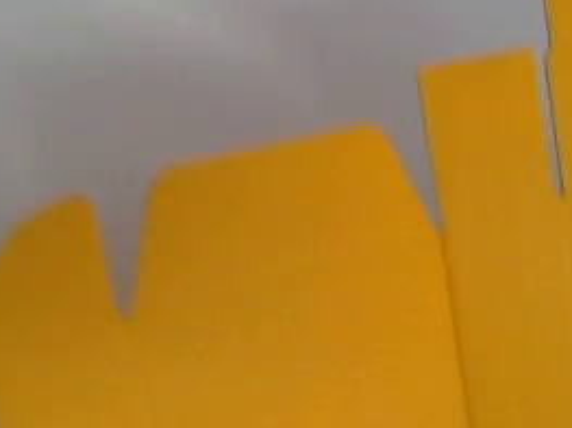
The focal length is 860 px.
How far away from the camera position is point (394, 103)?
42.9cm

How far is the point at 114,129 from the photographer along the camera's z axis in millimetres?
312

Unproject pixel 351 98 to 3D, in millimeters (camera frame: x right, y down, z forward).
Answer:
(31, -55, 407)

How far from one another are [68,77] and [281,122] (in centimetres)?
10.2

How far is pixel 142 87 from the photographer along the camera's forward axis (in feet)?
1.068

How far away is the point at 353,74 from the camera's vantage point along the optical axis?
414mm

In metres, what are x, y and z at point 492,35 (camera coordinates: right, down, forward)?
(0.122, -0.106, 0.510)

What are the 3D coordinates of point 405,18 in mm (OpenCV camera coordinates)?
(63, -104, 455)

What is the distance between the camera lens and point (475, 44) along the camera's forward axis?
0.495 m

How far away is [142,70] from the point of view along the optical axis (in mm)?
328

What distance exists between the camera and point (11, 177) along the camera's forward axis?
0.915ft

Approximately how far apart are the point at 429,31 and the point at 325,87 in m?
0.101

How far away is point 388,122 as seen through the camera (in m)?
0.421

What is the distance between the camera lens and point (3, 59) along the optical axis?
0.288 metres

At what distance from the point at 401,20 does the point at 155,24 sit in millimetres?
163
